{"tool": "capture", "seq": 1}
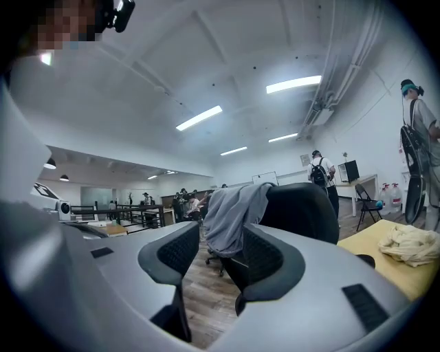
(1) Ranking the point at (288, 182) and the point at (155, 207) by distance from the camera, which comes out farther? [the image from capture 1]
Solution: The point at (288, 182).
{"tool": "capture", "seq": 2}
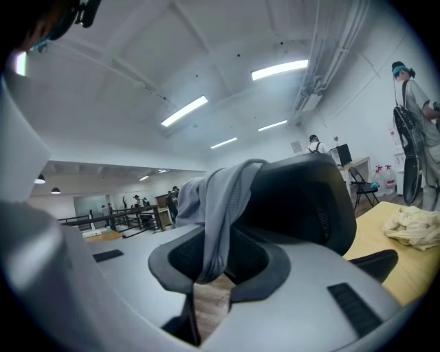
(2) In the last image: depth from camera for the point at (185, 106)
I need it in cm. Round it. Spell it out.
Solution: One hundred ninety centimetres.
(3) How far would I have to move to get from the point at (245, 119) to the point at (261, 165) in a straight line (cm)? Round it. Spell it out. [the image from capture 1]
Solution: Two hundred forty centimetres.
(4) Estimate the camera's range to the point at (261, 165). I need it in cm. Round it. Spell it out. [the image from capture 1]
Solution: Four hundred ninety-one centimetres.
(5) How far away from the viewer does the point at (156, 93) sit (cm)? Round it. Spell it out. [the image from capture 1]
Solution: Two hundred one centimetres.
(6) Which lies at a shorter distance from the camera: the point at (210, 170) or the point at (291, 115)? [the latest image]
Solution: The point at (291, 115).
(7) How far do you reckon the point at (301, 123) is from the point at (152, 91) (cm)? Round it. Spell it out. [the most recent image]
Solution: Five hundred ninety centimetres.
